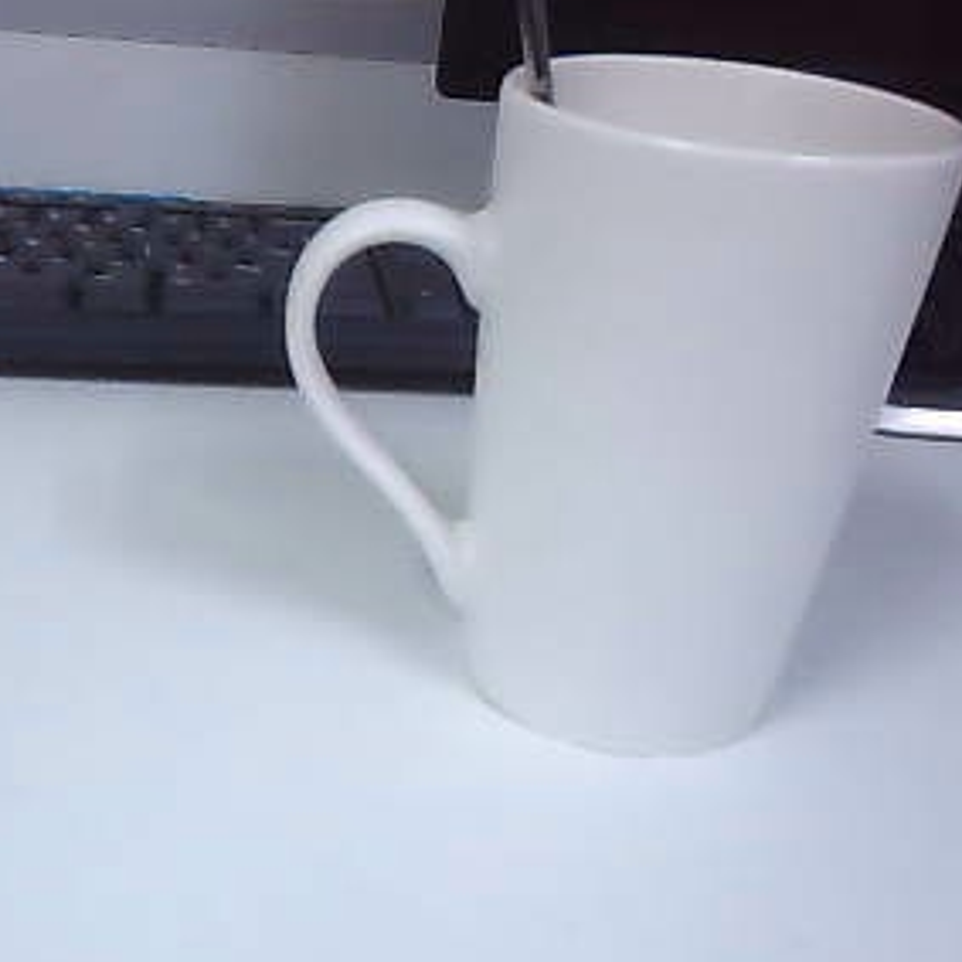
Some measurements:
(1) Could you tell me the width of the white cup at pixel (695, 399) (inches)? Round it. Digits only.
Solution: 4
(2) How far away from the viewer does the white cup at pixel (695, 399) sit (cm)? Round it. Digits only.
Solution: 28
